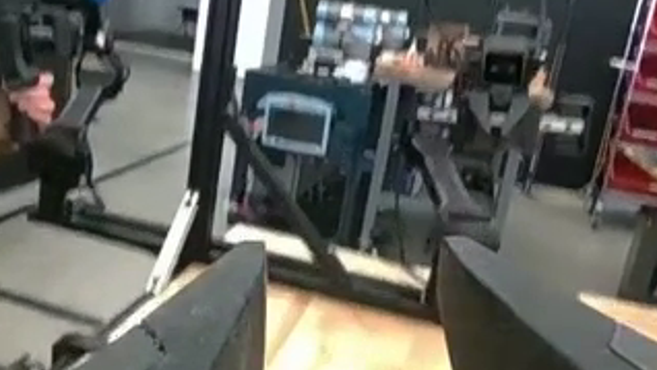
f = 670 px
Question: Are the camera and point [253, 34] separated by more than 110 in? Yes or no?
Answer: Yes

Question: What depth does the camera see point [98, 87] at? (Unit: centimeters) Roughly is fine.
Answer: Roughly 93 cm

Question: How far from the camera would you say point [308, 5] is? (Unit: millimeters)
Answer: Roughly 4698 mm

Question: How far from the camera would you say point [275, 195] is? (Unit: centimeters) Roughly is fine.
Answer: Roughly 90 cm

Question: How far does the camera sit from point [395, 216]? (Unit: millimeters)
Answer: Roughly 3376 mm

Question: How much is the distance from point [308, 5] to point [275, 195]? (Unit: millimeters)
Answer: Roughly 4010 mm

